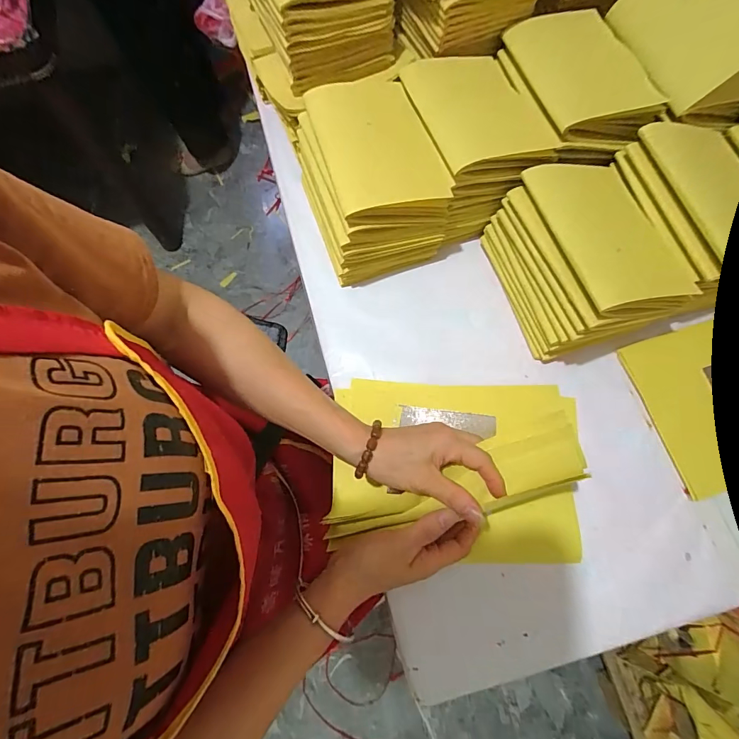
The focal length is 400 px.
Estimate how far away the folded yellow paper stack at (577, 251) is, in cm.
40.2
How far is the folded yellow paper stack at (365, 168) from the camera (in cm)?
44.4
